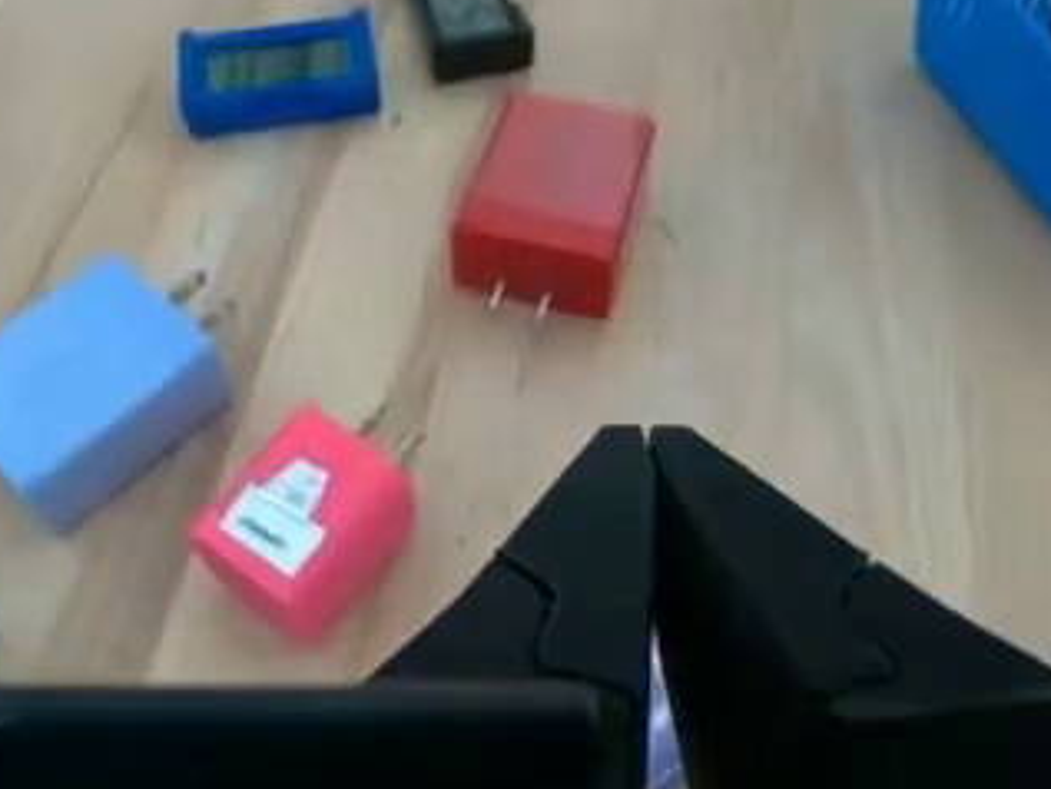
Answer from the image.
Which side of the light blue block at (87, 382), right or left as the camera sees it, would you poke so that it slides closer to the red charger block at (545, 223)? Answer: Left.
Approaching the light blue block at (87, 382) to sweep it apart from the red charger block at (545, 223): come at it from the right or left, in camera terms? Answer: Right.
